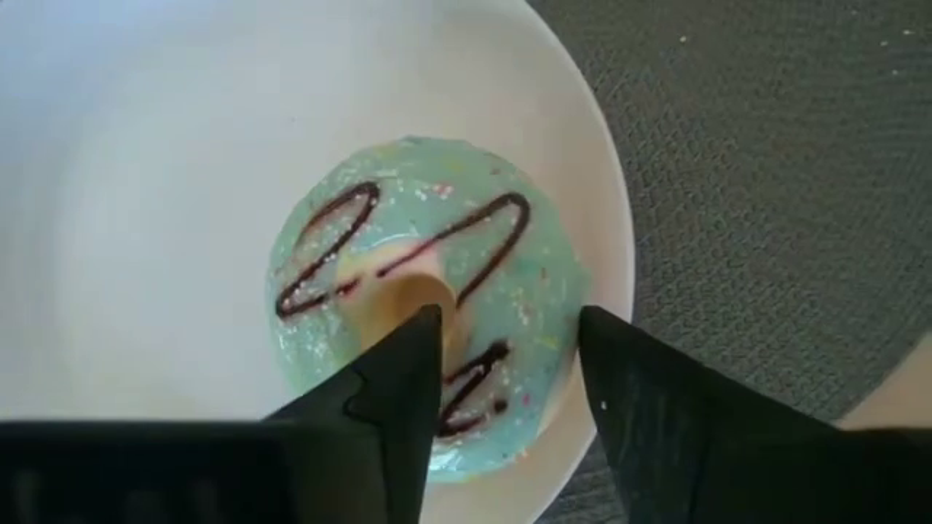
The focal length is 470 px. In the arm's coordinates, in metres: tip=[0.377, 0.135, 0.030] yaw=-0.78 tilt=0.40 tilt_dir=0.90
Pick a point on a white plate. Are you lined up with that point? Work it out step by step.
White plate: pixel (185, 104)
Where the gripper would land: (510, 341)
Gap right in the picture ~ -0.097 m
Gap up in the picture ~ 0.068 m
Picture right, in the arm's axes = (cos(yaw), sin(yaw)) = (cos(-0.78), sin(-0.78)) = (0.711, -0.703)
Picture up, in the arm's axes = (-sin(yaw), cos(yaw)) = (0.703, 0.711)
Move = gap right * picture right + gap up * picture up = -0.097 * (0.711, -0.703) + 0.068 * (0.703, 0.711) = (-0.021, 0.117) m
New position = tip + move = (0.377, 0.135) + (-0.021, 0.117) = (0.356, 0.252) m
Distance to move = sqrt((-0.021)**2 + 0.117**2) = 0.119 m
Lined up (within 0.02 m)? 0.119 >= 0.02, so no
